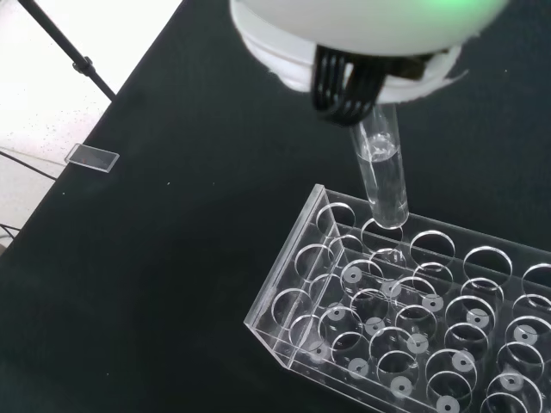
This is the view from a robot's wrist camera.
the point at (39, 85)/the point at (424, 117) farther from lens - the point at (39, 85)
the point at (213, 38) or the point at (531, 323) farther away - the point at (213, 38)
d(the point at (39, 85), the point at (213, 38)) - 1.59 m
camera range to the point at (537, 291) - 0.27 m
